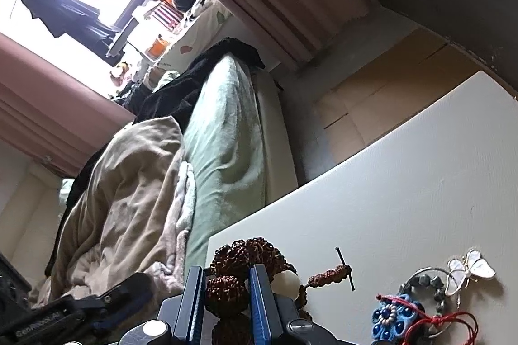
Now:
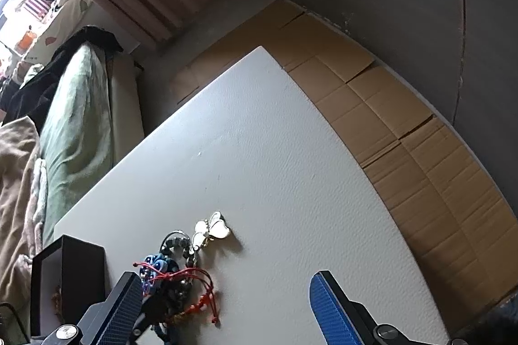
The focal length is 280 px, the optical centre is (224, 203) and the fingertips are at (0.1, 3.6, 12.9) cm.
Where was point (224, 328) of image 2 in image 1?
out of view
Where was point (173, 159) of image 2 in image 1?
[406, 182]
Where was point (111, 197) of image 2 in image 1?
[310, 216]
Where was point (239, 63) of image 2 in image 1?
[460, 90]
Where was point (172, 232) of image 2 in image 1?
[428, 268]
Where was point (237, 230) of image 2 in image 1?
[498, 272]
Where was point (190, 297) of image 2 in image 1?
out of view
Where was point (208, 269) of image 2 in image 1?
[472, 314]
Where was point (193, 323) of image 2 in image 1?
out of view
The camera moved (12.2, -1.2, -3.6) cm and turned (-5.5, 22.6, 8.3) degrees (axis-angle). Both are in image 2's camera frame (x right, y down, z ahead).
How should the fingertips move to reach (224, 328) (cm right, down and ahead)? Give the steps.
Same point in image 1: out of view, so can't triangulate
Depth ≈ 19.7 cm
Right of the camera ≈ 0.0 cm
Down from the camera ≈ 9.4 cm
Offset = (right, down, depth) − fingertips = (0.0, 9.4, 19.7) − (0.1, 3.6, 12.9) = (-0.1, 5.8, 6.8) cm
Between the fingers? no
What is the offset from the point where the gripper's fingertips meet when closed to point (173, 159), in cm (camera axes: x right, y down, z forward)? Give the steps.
Same point in image 1: (406, 182)
Lens distortion: too large to triangulate
Depth ≈ 29.6 cm
Right of the camera = (x − centre x) × depth ÷ focal length = (173 − 224) × 29.6 ÷ 280 = -5.4 cm
Down from the camera = (y − centre y) × depth ÷ focal length = (159 − 203) × 29.6 ÷ 280 = -4.7 cm
Offset = (right, down, depth) − fingertips = (-5.4, -4.7, 29.6) − (0.1, 3.6, 12.9) = (-5.5, -8.3, 16.7) cm
Between the fingers? no
